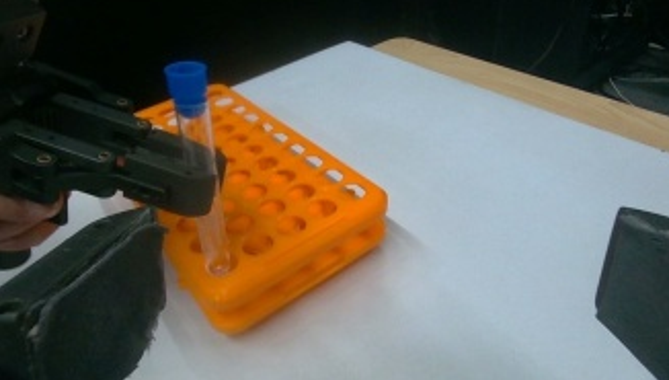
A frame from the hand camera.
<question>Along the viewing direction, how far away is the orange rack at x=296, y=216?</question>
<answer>Maybe 10.4 inches.</answer>
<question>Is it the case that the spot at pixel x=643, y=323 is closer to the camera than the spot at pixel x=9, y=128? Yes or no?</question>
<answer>yes</answer>
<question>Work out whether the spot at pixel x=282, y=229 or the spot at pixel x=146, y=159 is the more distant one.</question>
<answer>The spot at pixel x=282, y=229 sits farther back.</answer>
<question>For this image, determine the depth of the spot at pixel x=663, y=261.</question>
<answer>Roughly 2.8 inches from the viewpoint.</answer>
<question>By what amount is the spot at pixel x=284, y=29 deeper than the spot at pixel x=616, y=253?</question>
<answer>Roughly 46.1 inches farther from the camera.</answer>
